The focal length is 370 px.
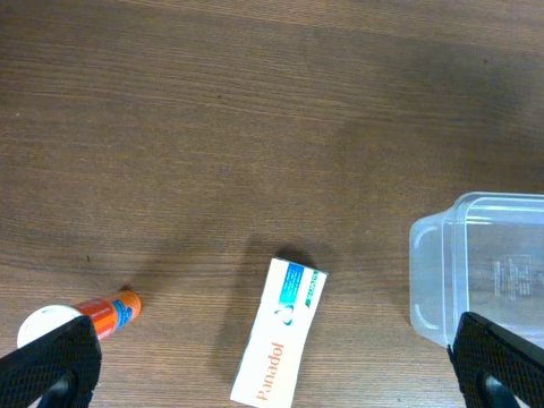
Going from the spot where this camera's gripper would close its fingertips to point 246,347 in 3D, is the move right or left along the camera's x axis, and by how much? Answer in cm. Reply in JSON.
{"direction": "left", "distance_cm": 2.2}

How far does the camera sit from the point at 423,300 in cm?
33.5

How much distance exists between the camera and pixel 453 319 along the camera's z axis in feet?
0.871

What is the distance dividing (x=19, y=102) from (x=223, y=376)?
315 mm

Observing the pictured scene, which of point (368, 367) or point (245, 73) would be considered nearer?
point (368, 367)

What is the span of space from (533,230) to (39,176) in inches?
19.29

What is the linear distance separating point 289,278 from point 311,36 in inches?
9.95

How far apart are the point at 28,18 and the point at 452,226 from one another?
43.2 cm

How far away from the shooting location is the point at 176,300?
332 mm

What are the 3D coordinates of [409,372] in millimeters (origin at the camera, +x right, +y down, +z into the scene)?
(130, 159, 342)

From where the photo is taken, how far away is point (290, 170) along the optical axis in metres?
0.362

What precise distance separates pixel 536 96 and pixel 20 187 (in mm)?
539

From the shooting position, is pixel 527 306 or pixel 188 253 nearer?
pixel 188 253

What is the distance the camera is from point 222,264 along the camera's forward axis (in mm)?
341

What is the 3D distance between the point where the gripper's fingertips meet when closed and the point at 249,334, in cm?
25.4

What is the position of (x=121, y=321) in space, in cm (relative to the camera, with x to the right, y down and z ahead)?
(-11.0, 8.6, 27.0)

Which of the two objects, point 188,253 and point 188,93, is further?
point 188,93

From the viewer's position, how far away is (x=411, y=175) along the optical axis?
374mm

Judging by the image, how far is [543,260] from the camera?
0.372 m

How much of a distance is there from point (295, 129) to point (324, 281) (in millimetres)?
152

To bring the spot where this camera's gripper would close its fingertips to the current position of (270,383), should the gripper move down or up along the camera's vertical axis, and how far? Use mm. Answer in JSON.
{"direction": "down", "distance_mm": 113}

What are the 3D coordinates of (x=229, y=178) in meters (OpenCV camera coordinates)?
(-0.041, -0.024, 0.354)

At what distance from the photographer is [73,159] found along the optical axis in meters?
0.343

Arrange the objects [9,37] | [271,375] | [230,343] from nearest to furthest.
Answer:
[271,375] → [230,343] → [9,37]

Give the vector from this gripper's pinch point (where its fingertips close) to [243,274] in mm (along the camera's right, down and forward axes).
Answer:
(-28, 32, 246)

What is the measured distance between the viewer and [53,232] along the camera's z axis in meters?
0.331

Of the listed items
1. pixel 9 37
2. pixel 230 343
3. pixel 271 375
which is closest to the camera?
pixel 271 375
